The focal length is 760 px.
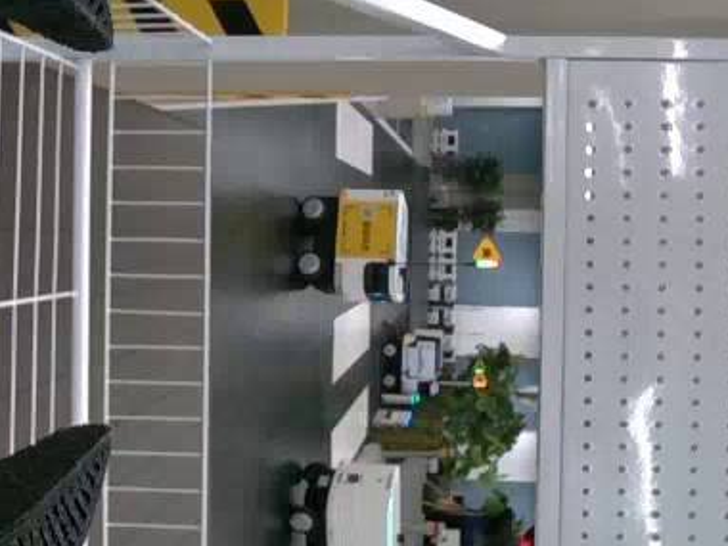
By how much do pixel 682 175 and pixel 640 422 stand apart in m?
0.176

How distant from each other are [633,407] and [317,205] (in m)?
4.511

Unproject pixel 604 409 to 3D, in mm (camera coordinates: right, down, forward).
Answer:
(170, 96, 525)

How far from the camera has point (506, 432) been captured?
28.102 feet

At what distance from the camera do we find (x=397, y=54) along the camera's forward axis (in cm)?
53.1

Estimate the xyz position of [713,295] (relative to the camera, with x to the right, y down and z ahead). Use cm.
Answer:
(24.4, 1.6, 51.1)

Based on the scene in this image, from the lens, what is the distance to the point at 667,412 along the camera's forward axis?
0.520 metres

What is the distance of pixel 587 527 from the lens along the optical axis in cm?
53.2

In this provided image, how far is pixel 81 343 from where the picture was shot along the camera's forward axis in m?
0.588

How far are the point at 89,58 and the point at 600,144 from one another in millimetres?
379

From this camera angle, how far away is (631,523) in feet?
1.733

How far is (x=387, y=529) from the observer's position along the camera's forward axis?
4.809 m

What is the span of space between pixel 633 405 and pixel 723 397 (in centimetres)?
6.3

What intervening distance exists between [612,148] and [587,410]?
0.186m

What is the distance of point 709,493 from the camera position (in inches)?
20.48

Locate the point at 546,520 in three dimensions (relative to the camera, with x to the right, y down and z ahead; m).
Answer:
(0.131, 0.176, 0.536)

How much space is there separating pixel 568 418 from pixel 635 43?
0.269 metres

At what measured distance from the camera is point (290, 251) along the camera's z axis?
5.039 meters
